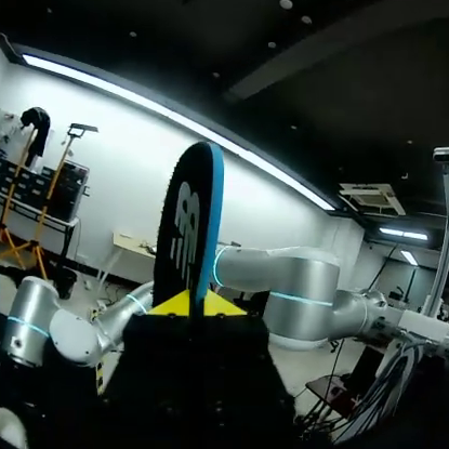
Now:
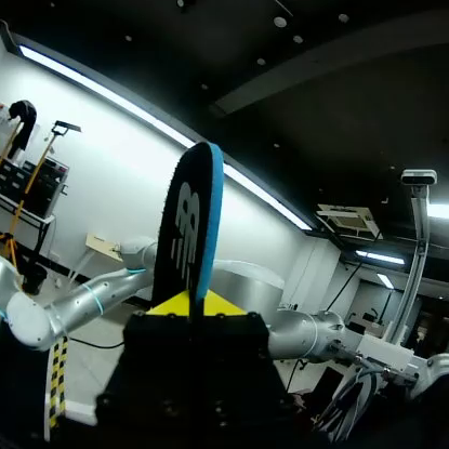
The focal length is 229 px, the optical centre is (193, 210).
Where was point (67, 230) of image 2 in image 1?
[93, 231]
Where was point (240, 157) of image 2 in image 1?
[258, 141]
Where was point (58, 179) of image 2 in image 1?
[80, 181]
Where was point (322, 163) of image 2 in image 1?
[341, 142]
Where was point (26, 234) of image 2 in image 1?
[52, 239]
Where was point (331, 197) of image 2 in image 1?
[351, 175]
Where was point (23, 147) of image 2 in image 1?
[40, 154]
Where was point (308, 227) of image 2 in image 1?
[331, 207]
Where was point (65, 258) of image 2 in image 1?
[92, 258]
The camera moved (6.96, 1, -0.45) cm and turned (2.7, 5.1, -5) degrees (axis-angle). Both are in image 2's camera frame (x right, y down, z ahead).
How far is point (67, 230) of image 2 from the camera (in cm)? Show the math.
Match in image 1: (93, 231)
Lens distortion: too large to triangulate
Estimated depth ≈ 278.4 cm
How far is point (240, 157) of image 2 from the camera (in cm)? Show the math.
Match in image 1: (258, 141)
Lens distortion: too large to triangulate
Estimated depth ≈ 339.0 cm
